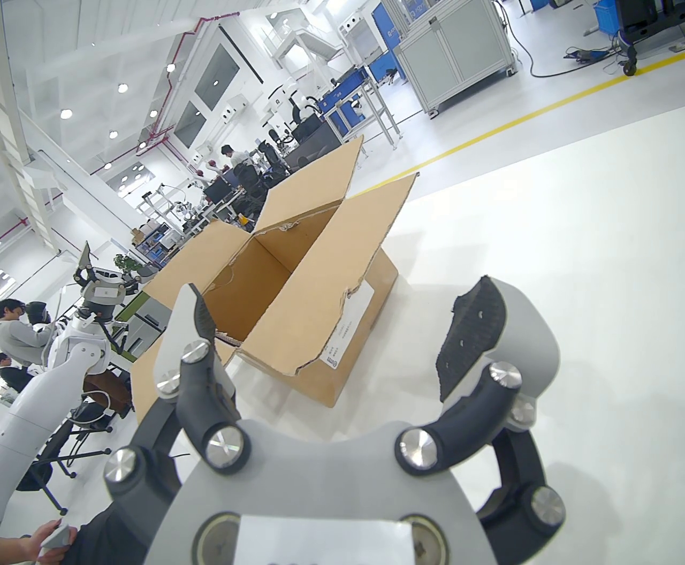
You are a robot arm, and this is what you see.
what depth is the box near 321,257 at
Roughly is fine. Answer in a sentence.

From where the picture was taken, the box near 321,257 is about 28 cm away.

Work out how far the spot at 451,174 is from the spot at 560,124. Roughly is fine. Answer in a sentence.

Measured point to point, the spot at 451,174 and the spot at 560,124 are 68 cm apart.

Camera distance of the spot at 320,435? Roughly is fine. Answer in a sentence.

In this image, the depth of the spot at 320,435 is roughly 33 cm.

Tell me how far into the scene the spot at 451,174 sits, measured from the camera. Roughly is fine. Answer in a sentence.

The spot at 451,174 appears at a camera distance of 181 cm.

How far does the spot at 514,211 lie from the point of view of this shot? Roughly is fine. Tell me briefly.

The spot at 514,211 is at a depth of 36 cm.

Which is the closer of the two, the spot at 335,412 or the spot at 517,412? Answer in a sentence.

Between the spot at 517,412 and the spot at 335,412, the nearer to the camera turns out to be the spot at 517,412.

